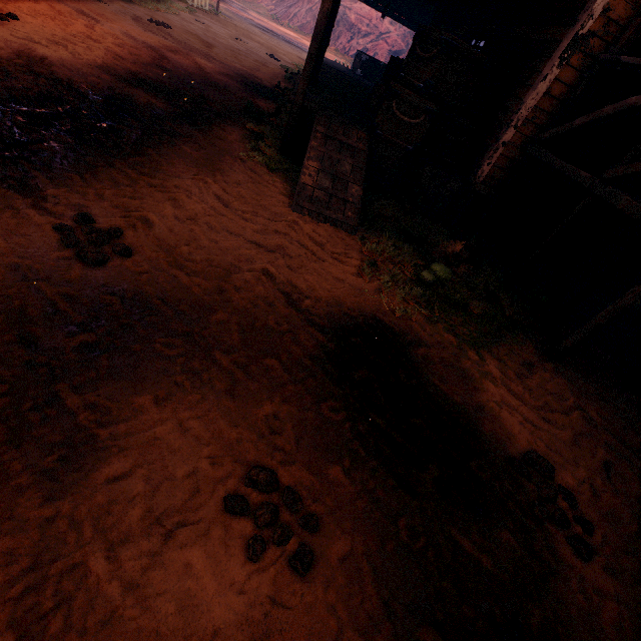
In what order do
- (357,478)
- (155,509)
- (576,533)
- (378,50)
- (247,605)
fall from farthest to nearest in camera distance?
(378,50), (576,533), (357,478), (155,509), (247,605)

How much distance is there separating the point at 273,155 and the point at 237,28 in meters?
20.2

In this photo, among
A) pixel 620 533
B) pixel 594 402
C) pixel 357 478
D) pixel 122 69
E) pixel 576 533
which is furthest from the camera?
pixel 122 69

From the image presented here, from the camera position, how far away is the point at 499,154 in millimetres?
6258

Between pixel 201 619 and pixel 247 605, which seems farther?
pixel 247 605

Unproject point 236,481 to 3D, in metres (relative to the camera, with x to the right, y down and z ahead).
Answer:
(-0.52, 1.00, 2.00)

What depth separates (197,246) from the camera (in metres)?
3.47

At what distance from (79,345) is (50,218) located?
1.54m

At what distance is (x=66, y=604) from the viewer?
4.62ft

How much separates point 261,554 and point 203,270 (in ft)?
8.10

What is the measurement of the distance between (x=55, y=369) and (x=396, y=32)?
5049cm

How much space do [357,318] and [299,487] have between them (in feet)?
6.44

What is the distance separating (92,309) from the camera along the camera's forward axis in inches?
97.4

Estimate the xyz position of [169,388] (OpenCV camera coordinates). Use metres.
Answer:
(-1.06, 0.48, 2.25)

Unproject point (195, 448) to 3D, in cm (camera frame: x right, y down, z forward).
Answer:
(-79, 81, 204)

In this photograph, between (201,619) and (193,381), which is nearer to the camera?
(201,619)

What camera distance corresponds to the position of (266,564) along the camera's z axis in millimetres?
1764

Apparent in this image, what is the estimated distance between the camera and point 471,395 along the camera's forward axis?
11.3ft

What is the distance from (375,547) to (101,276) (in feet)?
9.64

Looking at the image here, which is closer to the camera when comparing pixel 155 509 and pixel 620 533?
pixel 155 509

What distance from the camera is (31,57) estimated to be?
5348mm

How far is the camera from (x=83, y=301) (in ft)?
8.16

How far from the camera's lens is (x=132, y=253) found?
304cm
